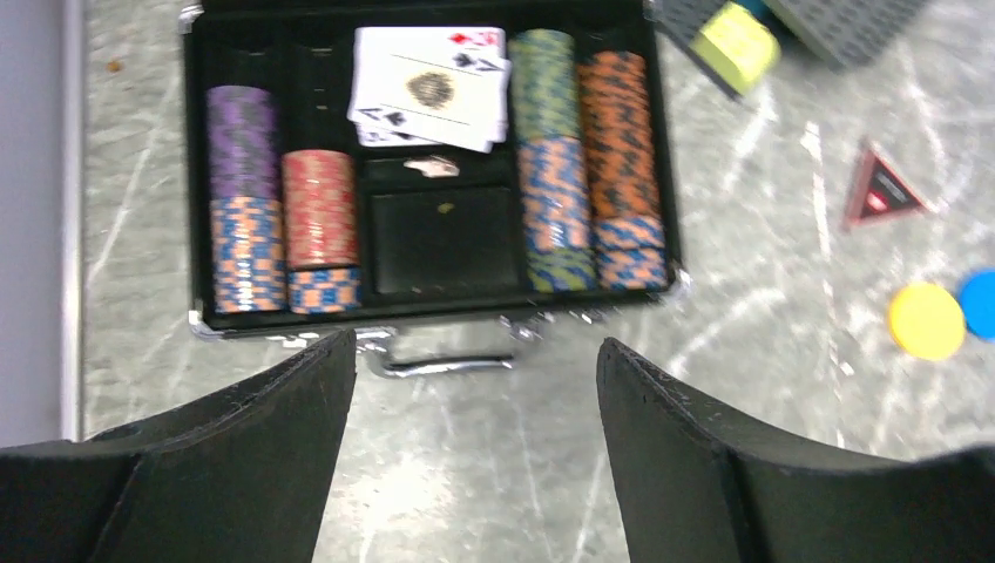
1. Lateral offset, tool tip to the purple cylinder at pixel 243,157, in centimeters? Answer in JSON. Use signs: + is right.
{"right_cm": -14.3}
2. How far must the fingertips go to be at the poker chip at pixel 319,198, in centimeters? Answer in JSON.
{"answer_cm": 18.8}
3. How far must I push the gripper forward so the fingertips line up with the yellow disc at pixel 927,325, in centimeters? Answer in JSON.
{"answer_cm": 12.0}
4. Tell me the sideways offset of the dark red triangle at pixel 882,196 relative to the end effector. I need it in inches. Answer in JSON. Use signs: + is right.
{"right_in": 11.0}
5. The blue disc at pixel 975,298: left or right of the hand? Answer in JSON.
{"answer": "right"}
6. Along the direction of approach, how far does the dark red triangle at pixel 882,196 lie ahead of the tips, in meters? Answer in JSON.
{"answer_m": 0.196}
